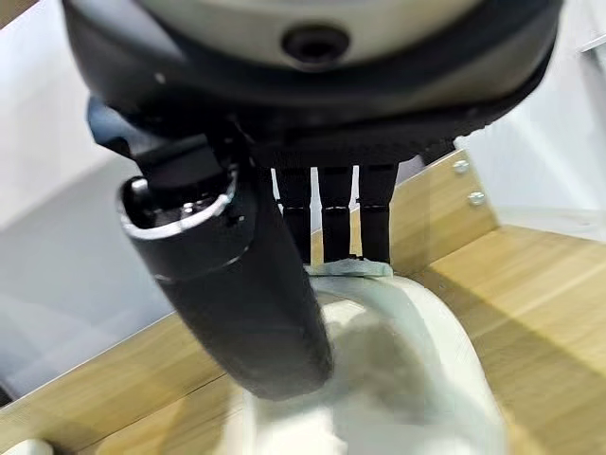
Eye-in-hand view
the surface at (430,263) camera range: 26.4 cm.
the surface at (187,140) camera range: 5.3 cm.
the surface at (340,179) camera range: 13.7 cm.
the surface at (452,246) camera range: 26.3 cm.
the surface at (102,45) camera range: 4.9 cm.
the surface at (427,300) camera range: 12.6 cm.
